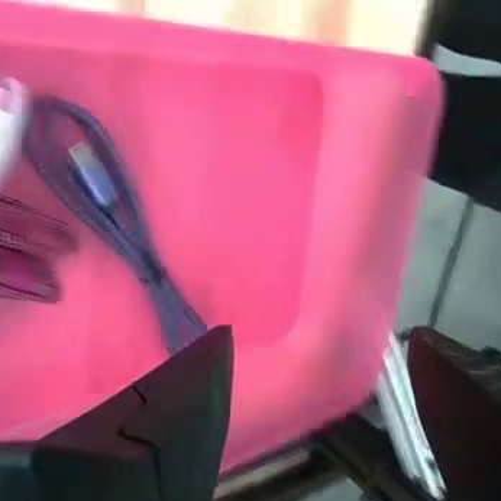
Lining the jaws up with the pink bin near (274,131) requires a translation of 0.6 inches left and 1.5 inches up.
The camera is separated from the pink bin near (274,131) by 9.7 inches.
